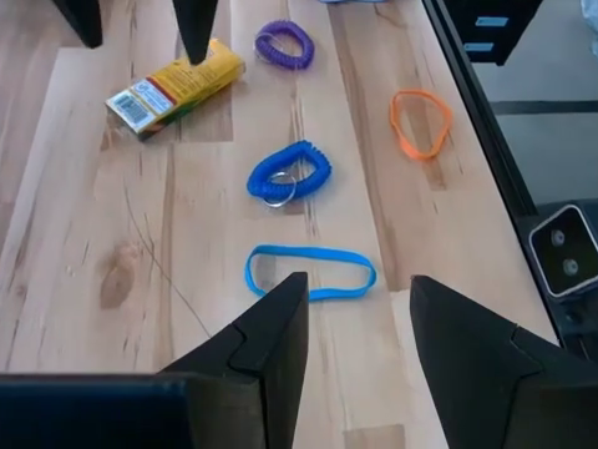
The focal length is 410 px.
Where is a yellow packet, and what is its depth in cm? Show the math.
Pixel: (166, 94)
Opposite edges: (125, 120), (235, 54)
Span in the image = sqrt((235 - 125)^2 + (120 - 54)^2) = 128 px
True span: about 9.5 cm
Distance = focal length * true span / span in the image = 410 * 9.5 / 128 = 30.4 cm
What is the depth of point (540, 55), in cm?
181.1
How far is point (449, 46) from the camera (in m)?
0.36
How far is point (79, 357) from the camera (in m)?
0.21
